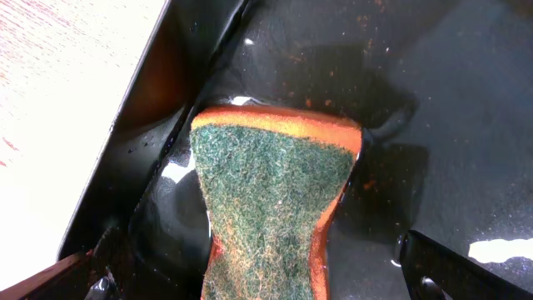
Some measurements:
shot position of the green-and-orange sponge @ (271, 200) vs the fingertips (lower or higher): Higher.
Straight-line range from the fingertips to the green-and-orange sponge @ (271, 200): 17 mm.
